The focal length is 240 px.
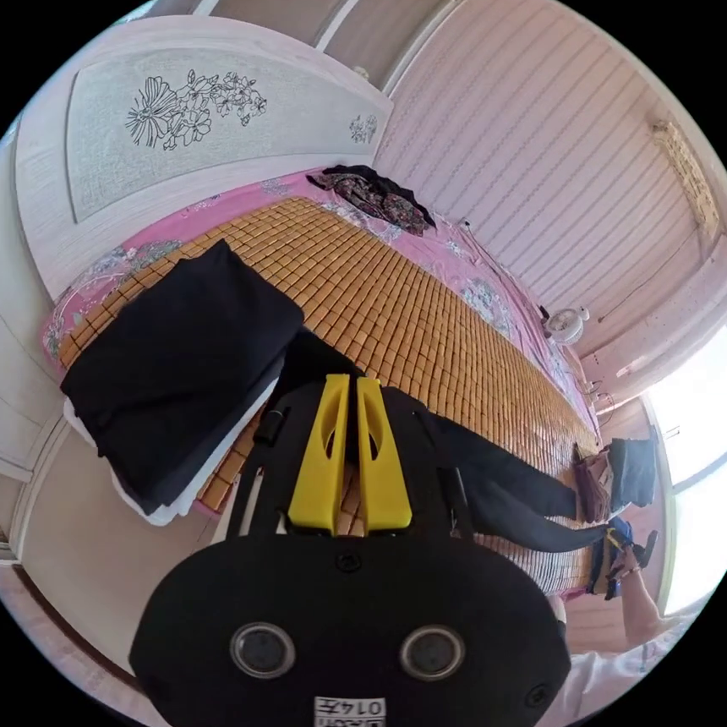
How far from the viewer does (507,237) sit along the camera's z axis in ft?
5.34

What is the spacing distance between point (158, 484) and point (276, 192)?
3.076 ft

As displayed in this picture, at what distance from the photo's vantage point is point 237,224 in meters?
0.54

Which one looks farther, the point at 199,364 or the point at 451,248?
the point at 451,248

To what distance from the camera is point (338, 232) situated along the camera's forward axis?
723 millimetres

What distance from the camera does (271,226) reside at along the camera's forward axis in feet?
1.94

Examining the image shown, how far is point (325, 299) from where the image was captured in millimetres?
533

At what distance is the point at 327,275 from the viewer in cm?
58.2

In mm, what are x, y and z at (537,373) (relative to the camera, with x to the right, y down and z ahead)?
(815, 37, 947)

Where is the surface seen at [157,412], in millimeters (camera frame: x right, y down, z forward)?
(-245, 55, 215)

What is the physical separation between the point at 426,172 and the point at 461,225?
20.14 inches

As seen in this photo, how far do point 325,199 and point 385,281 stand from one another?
1.633 feet

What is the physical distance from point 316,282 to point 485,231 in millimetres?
1836

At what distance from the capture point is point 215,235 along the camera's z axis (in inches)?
18.82

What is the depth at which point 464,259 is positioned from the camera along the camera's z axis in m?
1.23

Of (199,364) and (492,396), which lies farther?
(492,396)

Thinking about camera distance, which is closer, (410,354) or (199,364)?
(199,364)

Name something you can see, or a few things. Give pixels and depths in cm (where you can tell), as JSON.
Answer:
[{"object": "black pants", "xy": [491, 484]}, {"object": "small fan", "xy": [563, 326], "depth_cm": 122.1}]
